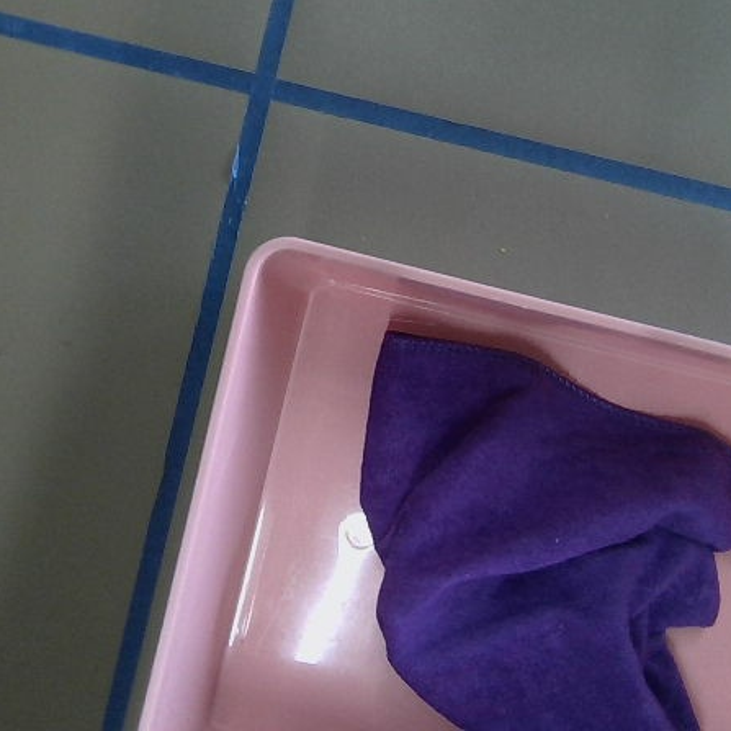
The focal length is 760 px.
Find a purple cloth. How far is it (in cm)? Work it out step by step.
Pixel: (547, 519)
Endpoints: (361, 495), (712, 621)
Size in pixels = √((712 - 361)² + (621 - 495)²) = 373 px
True size ≈ 17.0 cm
Depth = focal length · true size / size in pixels = 760 · 17.0 / 373 = 34.6 cm
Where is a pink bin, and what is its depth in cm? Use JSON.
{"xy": [272, 641], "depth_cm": 36.3}
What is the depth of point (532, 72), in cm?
35.6
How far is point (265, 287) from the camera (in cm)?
27.4
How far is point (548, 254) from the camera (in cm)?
35.9
